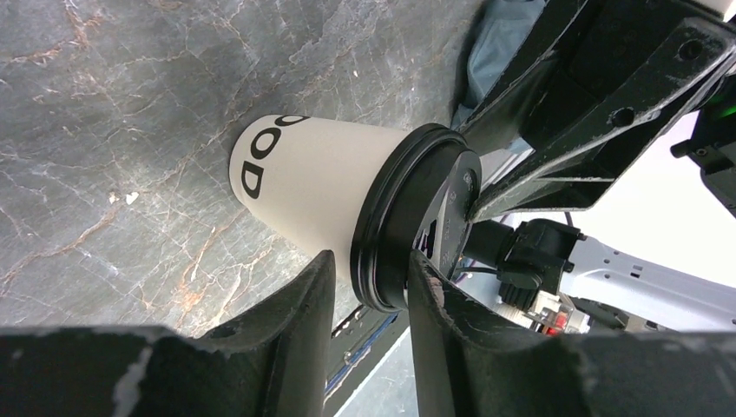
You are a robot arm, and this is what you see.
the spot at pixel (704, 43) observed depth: 6 in.
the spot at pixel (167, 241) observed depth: 8 in.
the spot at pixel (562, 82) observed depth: 8 in.
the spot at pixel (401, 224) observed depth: 6 in.
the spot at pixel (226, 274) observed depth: 9 in.
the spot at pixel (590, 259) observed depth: 17 in.
